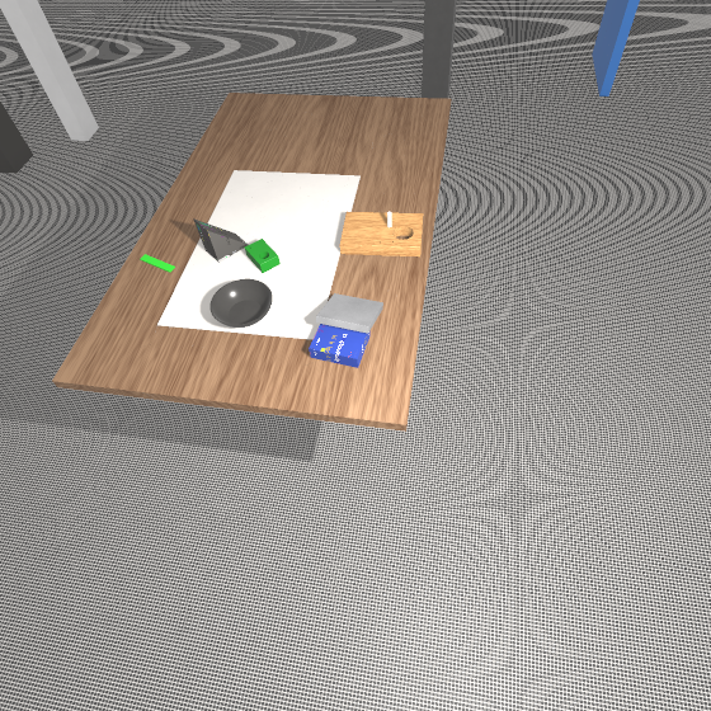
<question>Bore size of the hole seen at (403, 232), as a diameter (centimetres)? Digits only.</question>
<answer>4.8</answer>
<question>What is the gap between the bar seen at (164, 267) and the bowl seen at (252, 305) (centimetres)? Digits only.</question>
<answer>17.9</answer>
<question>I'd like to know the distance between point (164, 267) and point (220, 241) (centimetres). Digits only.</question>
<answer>15.4</answer>
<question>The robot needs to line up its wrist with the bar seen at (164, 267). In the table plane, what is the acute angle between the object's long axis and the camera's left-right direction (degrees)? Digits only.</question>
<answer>30</answer>
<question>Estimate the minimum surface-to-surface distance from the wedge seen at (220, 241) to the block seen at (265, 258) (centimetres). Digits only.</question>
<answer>2.8</answer>
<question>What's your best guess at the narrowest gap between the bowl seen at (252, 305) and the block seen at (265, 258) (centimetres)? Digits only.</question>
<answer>5.8</answer>
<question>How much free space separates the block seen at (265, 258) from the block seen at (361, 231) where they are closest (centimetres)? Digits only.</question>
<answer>14.2</answer>
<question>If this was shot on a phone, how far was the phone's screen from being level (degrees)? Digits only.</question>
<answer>37</answer>
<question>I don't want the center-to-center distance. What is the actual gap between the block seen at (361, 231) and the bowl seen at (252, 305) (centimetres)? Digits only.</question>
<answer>20.1</answer>
